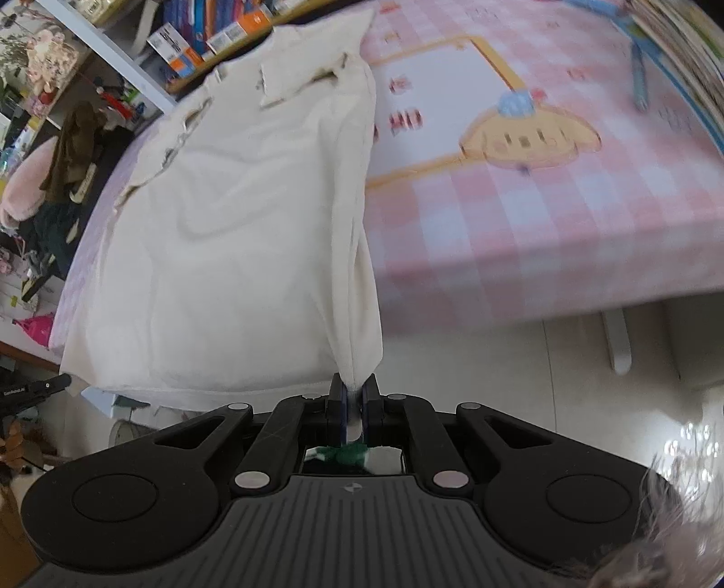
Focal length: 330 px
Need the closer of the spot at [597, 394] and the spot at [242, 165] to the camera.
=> Between the spot at [597, 394] and the spot at [242, 165], the lens is nearest to the spot at [242, 165].
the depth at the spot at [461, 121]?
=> As far as I can tell, the spot at [461, 121] is 22.0 centimeters from the camera.
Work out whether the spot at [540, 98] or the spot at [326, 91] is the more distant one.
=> When the spot at [540, 98] and the spot at [326, 91] are compared by camera distance, the farther is the spot at [326, 91].
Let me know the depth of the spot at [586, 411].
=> The estimated depth of the spot at [586, 411] from the camera is 67.5 centimeters.
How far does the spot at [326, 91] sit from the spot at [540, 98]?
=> The vector from the spot at [540, 98] to the spot at [326, 91] has a length of 19.1 centimeters.
